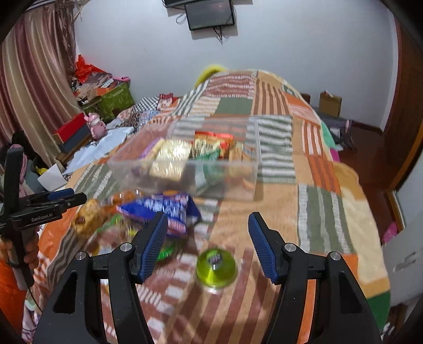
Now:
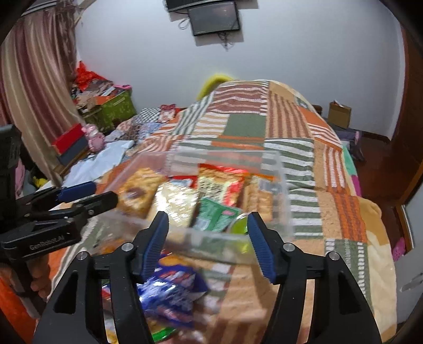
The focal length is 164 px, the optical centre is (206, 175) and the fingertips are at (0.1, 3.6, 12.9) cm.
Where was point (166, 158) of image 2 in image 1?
[167, 130]
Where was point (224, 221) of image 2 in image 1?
[214, 167]
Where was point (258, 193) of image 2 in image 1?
[242, 153]
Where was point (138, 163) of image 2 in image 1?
[143, 135]
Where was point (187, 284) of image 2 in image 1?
[184, 202]
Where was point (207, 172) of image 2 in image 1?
[201, 137]
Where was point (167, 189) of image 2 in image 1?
[169, 144]
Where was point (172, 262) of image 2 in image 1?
[172, 194]
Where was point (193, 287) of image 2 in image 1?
[187, 209]
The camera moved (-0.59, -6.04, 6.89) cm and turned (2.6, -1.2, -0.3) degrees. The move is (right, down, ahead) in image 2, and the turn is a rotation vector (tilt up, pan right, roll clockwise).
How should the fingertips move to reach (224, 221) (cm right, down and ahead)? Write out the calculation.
In image 1: (214, 167)
Lens distortion: small
With the camera's turn undone = (214, 167) rotated by (-2.6, 1.2, 0.3) degrees = (217, 174)
Disparity in y = 174 − 221 = -47 px
Pixels from centre = 174 − 175 = -1 px
Depth = (focal length × move down − pixels from centre × move ahead) / disparity = (164 × (-6.04) − (-1) × 6.89) / (-47) = (-990.56 − (-6.89)) / (-47) = -983.67 / (-47) = 20.9 cm
Right of the camera ≈ 2.4 cm
Down from the camera ≈ 6.0 cm
From the fingertips = (right, down, depth) − fingertips = (2.4, 6.0, 20.9) − (0.1, 3.6, 12.9) = (2.3, 2.4, 8.0) cm
If I closed now, would that point be between the fingertips? no
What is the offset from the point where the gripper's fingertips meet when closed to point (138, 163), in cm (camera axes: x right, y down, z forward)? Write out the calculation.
In image 1: (143, 135)
Lens distortion: too large to triangulate
Estimated depth ≈ 29.1 cm
Right of the camera ≈ -12.9 cm
Down from the camera ≈ -2.3 cm
From the fingertips = (right, down, depth) − fingertips = (-12.9, -2.3, 29.1) − (0.1, 3.6, 12.9) = (-13.0, -5.9, 16.2) cm
If I closed now, would that point be between the fingertips? no
